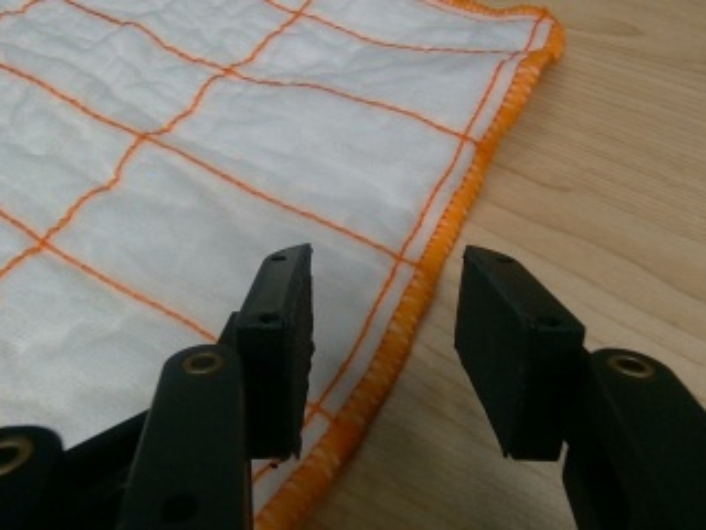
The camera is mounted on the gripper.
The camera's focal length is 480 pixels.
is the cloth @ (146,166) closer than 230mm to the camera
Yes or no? yes
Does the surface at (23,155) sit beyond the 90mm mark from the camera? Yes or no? yes
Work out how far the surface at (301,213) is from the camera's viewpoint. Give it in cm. 14.2cm.
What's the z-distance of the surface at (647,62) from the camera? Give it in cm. Roughly 18.5cm.
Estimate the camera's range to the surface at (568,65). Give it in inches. Somewhere near 7.2in.
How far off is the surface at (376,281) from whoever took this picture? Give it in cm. About 13.1cm.
